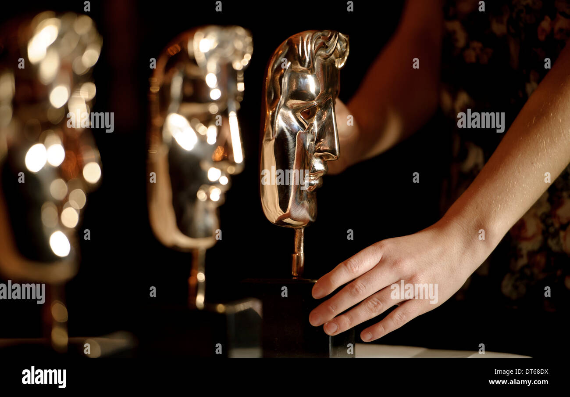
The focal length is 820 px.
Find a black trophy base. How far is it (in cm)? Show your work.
Location: (203, 330)
Edges: (141, 336), (260, 326)
Size in pixels = √((260 − 141)² + (336 − 326)²) = 119 px
Real size ≈ 9.3 cm
Depth = focal length × real size ÷ size in pixels = 820 × 9.3 ÷ 119 = 64.1 cm
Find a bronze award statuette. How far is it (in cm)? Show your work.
Location: (197, 181)
Edges: (197, 28), (200, 355)
Size in pixels = √((200 − 197)² + (355 − 28)²) = 327 px
Real size ≈ 26.6 cm
Depth = focal length × real size ÷ size in pixels = 820 × 26.6 ÷ 327 = 66.7 cm
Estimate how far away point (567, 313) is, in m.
0.735
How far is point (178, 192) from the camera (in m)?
0.679
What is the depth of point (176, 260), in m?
0.771
